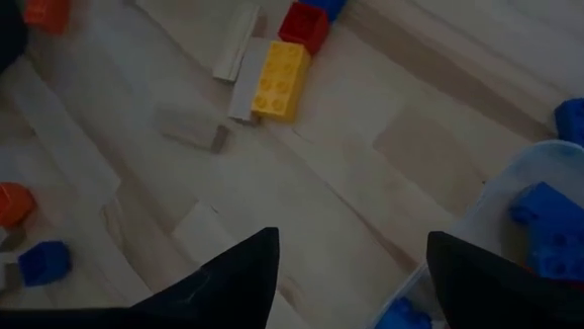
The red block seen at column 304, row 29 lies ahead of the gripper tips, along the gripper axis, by twenty centimetres.
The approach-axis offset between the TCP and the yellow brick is nineteen centimetres.
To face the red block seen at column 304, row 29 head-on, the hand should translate three centimetres left and eight centimetres up.
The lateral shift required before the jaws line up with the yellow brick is five centimetres left.
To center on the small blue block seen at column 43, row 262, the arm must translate left.
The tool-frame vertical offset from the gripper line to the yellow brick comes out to four centimetres up.
